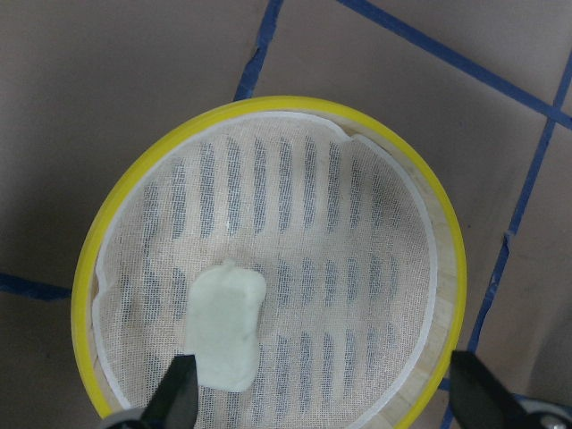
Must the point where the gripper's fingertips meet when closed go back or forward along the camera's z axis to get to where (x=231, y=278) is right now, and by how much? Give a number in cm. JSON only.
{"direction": "forward", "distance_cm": 7.2}

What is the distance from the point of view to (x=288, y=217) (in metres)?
0.251

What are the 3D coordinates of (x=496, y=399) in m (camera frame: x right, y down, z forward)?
(0.058, 0.051, 0.115)

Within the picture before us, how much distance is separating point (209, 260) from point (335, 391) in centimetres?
11.5

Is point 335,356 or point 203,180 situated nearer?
point 203,180

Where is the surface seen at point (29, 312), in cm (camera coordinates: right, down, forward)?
(-15.2, 5.7, 24.3)

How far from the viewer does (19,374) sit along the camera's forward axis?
0.245m

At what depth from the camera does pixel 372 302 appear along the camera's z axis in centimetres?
26.0

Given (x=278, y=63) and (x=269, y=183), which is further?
(x=278, y=63)

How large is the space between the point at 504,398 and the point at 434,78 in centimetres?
24.7

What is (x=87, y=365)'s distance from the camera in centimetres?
19.7

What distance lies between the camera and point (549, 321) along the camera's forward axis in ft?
1.195

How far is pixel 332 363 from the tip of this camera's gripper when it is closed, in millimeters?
109

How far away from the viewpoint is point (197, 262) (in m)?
0.237

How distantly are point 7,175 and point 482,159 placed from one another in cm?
32.3

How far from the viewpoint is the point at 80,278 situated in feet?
0.642

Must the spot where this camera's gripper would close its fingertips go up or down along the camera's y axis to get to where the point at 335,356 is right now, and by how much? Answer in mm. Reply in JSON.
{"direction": "down", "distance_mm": 31}

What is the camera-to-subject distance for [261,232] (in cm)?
24.8

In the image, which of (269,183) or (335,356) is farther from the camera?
(335,356)

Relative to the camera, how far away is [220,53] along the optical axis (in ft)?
0.846

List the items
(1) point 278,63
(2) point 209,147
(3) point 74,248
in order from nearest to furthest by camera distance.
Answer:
(2) point 209,147 → (3) point 74,248 → (1) point 278,63

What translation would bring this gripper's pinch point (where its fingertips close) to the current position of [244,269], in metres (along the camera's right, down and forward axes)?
(-0.038, -0.027, 0.080)

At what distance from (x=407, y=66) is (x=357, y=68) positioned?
0.040m

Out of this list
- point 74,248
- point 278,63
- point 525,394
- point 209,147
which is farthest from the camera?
point 525,394

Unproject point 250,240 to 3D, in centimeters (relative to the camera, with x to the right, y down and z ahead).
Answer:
(-2.2, 1.5, 24.7)

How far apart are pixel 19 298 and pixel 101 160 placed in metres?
0.093

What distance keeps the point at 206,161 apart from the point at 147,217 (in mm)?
44
